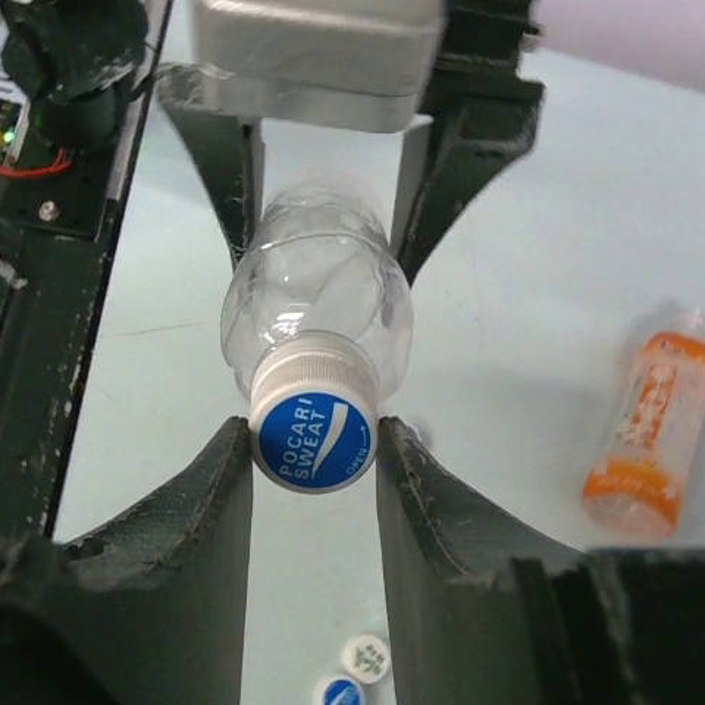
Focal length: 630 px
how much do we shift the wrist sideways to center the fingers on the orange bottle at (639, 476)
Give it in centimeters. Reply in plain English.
Roughly 23.5 centimetres to the right for the orange bottle at (639, 476).
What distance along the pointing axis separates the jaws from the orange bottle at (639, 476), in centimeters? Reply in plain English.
14.0 centimetres more.
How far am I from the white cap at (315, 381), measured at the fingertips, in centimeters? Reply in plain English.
It's 2.2 centimetres.
